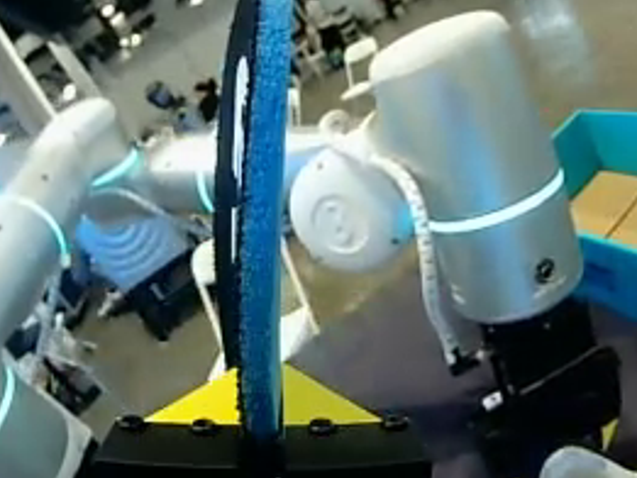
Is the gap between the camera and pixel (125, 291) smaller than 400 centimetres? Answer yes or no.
yes

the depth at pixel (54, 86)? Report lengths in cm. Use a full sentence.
Pixel (54, 86) lies at roughly 646.4 centimetres from the camera.

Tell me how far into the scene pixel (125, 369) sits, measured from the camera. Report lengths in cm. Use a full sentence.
In camera coordinates, pixel (125, 369) has a depth of 342.4 centimetres.

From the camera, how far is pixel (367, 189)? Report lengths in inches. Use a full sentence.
Relative to the camera, pixel (367, 189) sits at a depth of 13.8 inches.

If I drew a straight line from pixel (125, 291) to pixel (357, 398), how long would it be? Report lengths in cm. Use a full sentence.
In the real scene, pixel (125, 291) and pixel (357, 398) are separated by 285.4 centimetres, point to point.

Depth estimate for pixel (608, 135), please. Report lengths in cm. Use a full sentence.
From the viewpoint of this photo, pixel (608, 135) is 83.7 centimetres away.

